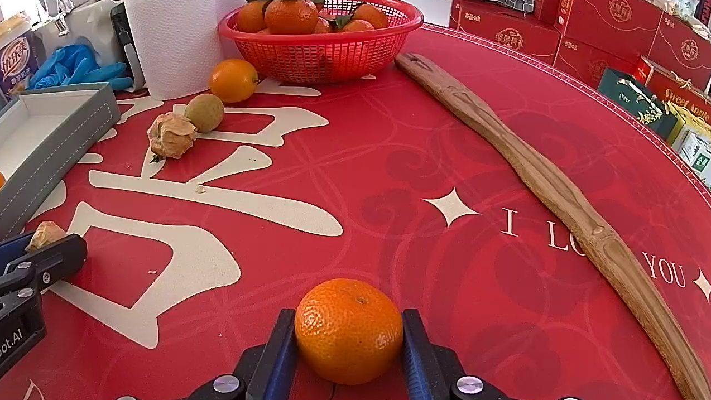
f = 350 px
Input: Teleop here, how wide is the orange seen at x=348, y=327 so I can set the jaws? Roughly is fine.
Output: Something like 0.03 metres.
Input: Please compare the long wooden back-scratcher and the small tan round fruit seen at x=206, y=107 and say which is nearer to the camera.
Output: I'd say the long wooden back-scratcher.
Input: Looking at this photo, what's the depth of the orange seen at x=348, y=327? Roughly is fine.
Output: Estimated at 0.10 metres.
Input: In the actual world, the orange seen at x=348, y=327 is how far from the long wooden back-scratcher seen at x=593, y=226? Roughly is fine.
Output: Around 0.15 metres.
